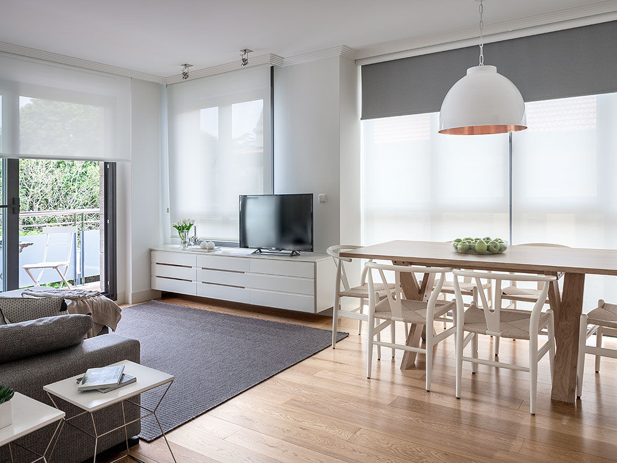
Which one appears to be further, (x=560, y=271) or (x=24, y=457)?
(x=560, y=271)

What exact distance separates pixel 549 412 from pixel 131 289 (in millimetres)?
4628

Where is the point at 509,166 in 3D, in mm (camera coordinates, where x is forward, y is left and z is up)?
(4375, -1819, 590)

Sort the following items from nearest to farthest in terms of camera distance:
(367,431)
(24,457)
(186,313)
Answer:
(24,457), (367,431), (186,313)

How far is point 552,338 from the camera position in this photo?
2.92 meters

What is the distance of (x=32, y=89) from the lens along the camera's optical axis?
4.81 m

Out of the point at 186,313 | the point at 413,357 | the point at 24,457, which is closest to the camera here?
the point at 24,457

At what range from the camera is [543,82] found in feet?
13.6

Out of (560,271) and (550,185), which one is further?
(550,185)

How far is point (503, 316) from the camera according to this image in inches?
120

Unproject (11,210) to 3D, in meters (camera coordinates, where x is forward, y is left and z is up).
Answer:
(4.84, 2.93, 0.20)

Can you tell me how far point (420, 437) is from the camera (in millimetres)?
2480

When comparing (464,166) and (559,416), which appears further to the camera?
(464,166)

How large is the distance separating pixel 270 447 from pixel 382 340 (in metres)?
2.02

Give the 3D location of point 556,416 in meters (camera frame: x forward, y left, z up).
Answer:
(2.69, -1.39, -1.03)

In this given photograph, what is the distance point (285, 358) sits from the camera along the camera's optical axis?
3724mm

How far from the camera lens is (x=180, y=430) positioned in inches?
103

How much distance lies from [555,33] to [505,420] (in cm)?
324

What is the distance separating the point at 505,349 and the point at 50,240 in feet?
17.1

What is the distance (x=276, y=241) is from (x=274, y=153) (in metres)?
0.99

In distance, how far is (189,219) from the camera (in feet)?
19.9

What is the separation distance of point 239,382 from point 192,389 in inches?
12.0

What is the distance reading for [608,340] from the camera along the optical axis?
4.03 meters
